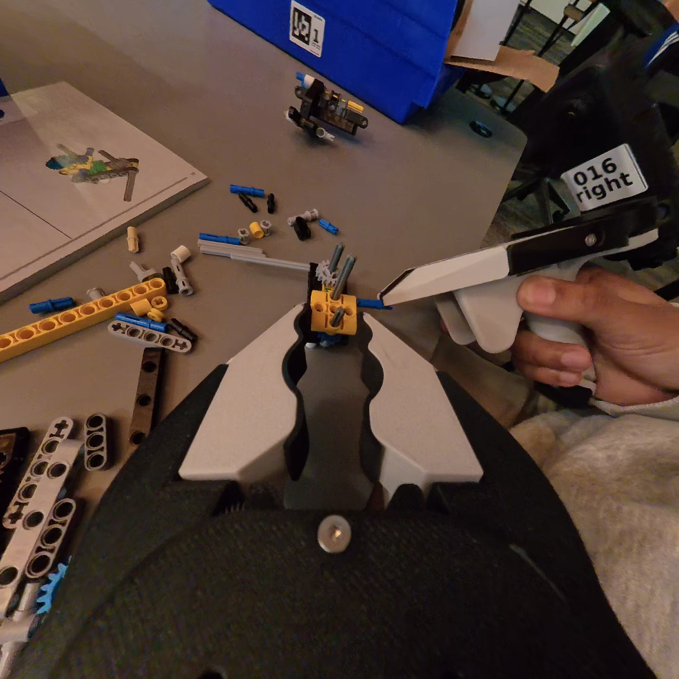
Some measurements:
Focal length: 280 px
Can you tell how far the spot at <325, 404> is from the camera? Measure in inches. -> Roughly 6.2 in from the viewpoint.
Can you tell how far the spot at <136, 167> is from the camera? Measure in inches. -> It's 7.5 in away.
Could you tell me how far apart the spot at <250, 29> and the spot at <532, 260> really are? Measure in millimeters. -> Approximately 414 mm.
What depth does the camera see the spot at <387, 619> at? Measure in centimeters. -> 4.1 cm, roughly.
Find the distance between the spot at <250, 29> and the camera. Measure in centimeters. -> About 32.5 cm from the camera.
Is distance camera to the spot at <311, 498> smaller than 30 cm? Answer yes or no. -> Yes
